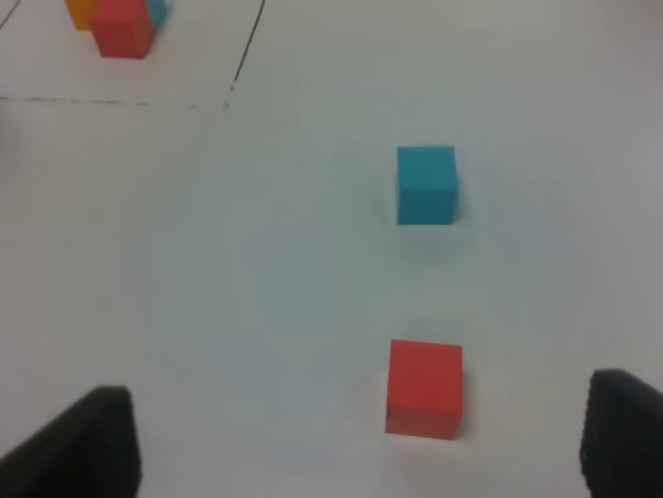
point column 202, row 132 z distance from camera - 19.8 inches
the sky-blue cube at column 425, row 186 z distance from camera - 16.7 inches
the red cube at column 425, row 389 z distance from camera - 13.1 inches
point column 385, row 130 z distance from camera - 20.0 inches
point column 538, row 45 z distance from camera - 23.0 inches
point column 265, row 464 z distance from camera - 13.5 inches
